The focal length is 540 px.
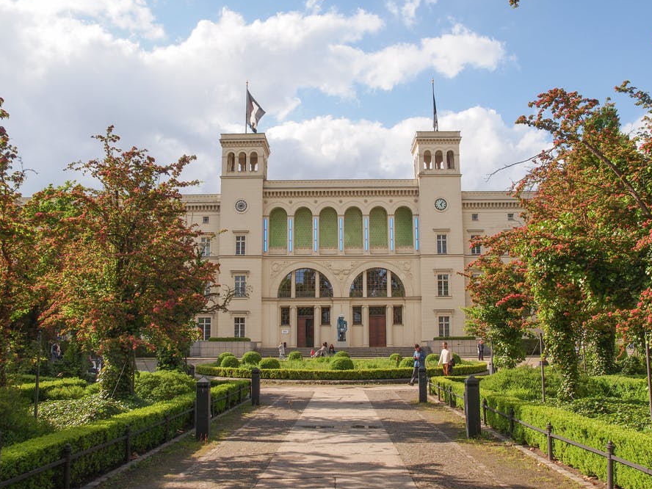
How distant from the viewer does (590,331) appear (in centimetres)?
1701

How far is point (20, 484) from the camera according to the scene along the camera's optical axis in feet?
20.9

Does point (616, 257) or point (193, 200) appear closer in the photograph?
point (616, 257)

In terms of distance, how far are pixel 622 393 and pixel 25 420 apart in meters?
14.8

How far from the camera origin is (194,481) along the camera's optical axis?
315 inches

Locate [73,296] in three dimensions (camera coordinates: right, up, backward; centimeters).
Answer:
(-568, -117, -1221)

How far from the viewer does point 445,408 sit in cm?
1591

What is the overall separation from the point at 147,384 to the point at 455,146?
39580mm

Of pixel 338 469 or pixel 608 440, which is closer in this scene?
pixel 608 440

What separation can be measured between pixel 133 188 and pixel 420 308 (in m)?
36.0

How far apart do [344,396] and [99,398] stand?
9745 mm

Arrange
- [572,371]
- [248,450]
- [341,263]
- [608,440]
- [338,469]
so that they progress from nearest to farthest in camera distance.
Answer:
[608,440], [338,469], [248,450], [572,371], [341,263]

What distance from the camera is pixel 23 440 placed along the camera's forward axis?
7.95m

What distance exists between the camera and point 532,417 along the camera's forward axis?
403 inches

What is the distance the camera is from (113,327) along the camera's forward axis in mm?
12364

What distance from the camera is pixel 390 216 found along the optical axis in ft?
157

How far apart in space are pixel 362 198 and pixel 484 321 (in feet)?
106

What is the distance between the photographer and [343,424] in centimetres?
1323

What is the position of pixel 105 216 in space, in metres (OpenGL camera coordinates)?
(-5.24, 0.67, -12.89)

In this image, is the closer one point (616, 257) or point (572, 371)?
point (616, 257)

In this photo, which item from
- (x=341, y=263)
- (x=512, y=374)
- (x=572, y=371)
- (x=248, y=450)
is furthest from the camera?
(x=341, y=263)

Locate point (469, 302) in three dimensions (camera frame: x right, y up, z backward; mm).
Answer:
(12305, -5010, -46077)

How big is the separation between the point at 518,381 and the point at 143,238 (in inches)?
449
